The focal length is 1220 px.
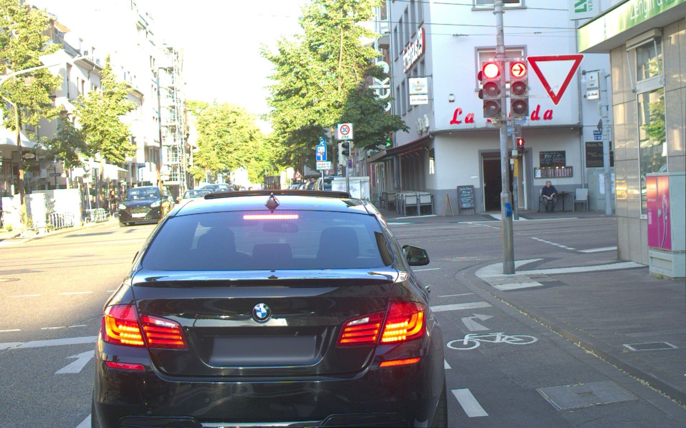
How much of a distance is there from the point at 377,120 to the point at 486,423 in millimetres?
42387

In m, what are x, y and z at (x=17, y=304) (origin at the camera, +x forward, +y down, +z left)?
(16.13, 1.24, 4.26)

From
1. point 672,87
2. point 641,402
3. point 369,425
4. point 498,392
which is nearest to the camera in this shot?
point 369,425

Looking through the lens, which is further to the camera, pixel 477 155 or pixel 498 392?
pixel 477 155

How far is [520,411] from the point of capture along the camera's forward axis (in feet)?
26.6

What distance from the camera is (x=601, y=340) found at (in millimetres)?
10486

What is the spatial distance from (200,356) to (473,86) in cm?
4193

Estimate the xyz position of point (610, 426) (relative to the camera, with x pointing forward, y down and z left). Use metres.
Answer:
(7.41, 1.31, -1.64)

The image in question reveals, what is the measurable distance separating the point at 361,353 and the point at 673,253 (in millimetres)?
10826

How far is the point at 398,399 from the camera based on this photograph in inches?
223

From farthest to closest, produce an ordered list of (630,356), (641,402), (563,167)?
1. (563,167)
2. (630,356)
3. (641,402)

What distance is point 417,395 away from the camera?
5.71 metres

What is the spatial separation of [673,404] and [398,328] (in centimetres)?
290

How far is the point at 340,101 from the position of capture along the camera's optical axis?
50.2 m

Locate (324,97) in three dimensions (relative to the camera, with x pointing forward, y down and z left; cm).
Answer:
(5060, -462, 65)

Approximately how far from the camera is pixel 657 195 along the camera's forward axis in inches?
671

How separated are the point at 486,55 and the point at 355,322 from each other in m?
41.9

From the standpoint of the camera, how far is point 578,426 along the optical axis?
7526mm

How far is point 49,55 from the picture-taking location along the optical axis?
44.4 meters

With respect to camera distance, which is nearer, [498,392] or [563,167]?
[498,392]

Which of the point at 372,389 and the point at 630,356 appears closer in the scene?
the point at 372,389

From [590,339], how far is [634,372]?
1.63 m

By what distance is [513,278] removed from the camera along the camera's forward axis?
1721cm
